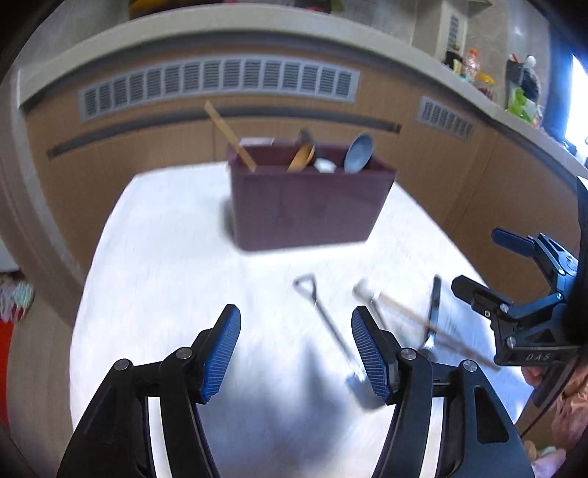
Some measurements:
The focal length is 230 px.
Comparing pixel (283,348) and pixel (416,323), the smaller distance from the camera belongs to pixel (283,348).
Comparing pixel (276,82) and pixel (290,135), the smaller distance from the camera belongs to pixel (276,82).
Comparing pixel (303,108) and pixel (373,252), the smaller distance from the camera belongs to pixel (373,252).
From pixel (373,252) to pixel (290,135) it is 30.4cm.
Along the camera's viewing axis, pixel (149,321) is 17.6cm out.
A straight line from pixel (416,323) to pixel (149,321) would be 27.4cm long.
